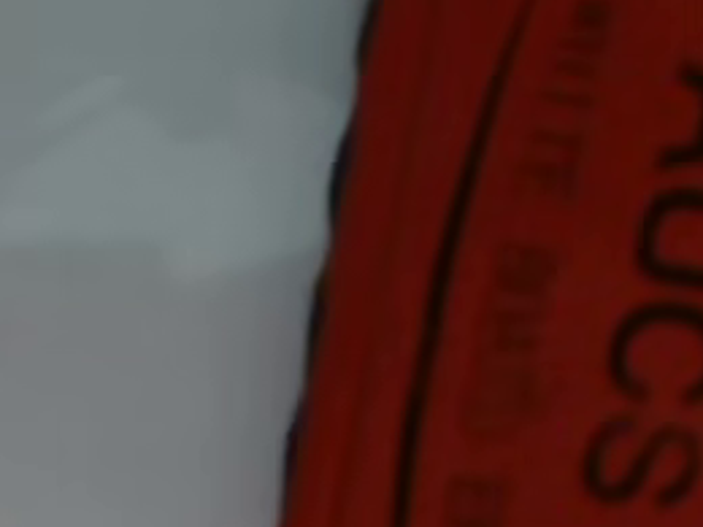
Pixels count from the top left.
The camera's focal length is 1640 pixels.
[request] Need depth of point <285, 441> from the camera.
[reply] 20.4 centimeters
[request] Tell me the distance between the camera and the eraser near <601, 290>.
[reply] 17.5 centimeters
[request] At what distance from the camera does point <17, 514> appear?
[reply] 20.6 centimeters
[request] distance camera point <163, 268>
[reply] 19.4 centimeters
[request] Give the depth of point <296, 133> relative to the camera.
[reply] 18.8 centimeters
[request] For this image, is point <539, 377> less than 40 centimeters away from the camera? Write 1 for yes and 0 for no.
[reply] 1
